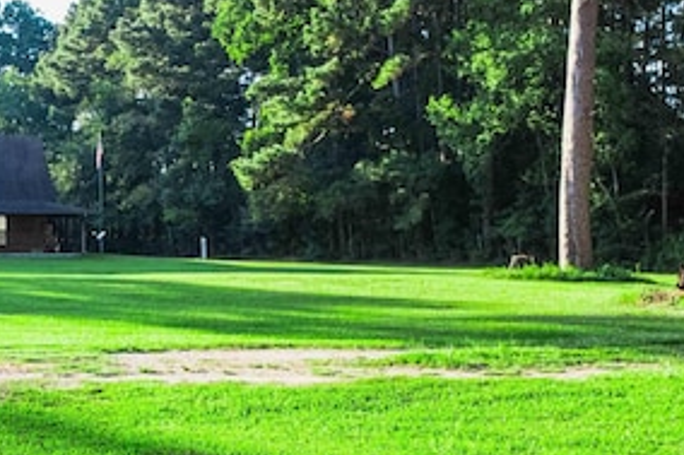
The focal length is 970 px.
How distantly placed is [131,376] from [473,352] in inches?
113

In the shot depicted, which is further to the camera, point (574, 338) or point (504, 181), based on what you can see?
point (504, 181)

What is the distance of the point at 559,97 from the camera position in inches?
1212

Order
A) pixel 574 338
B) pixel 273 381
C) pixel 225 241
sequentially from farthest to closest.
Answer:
1. pixel 225 241
2. pixel 574 338
3. pixel 273 381

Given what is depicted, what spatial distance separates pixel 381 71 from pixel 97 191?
21.5m

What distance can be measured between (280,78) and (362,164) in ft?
17.1

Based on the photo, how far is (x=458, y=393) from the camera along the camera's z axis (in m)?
6.15

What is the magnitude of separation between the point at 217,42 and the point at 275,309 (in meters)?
35.0

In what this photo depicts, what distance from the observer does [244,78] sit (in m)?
46.3

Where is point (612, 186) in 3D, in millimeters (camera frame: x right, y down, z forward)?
(8162, -1219, 31538)

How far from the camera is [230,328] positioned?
10019 mm

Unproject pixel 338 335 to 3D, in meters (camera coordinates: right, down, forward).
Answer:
(-0.05, 1.05, 9.45)

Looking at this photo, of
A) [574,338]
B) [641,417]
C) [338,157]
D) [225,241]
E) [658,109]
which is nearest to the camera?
[641,417]

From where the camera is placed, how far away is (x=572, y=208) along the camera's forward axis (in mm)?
19271

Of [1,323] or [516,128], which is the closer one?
[1,323]

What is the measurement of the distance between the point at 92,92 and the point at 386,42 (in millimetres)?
18968

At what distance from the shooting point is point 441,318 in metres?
11.3

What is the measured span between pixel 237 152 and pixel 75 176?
10.4 meters

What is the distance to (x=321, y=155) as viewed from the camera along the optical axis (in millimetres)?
39440

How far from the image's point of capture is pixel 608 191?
103 feet

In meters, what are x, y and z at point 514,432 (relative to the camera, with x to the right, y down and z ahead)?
(0.86, 1.04, 5.08)

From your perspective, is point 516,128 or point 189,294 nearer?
point 189,294

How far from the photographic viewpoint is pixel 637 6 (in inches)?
1211
